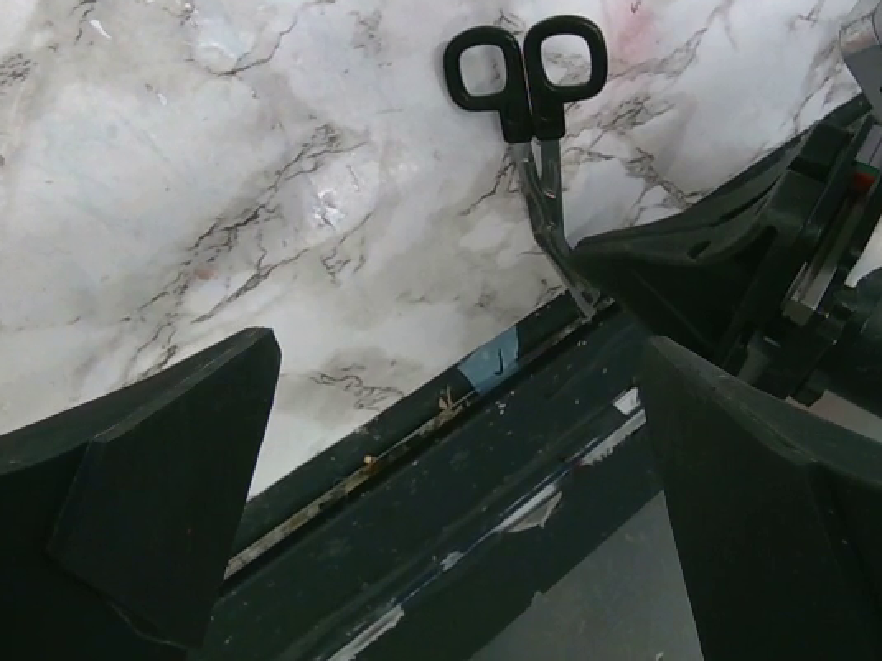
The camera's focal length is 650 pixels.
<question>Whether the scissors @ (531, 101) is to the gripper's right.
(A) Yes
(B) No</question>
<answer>(A)</answer>
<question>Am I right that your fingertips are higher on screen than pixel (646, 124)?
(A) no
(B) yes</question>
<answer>(A)</answer>
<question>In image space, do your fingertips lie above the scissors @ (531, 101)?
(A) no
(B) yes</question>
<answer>(A)</answer>
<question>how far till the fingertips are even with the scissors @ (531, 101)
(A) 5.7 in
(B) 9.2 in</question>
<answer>(A)</answer>
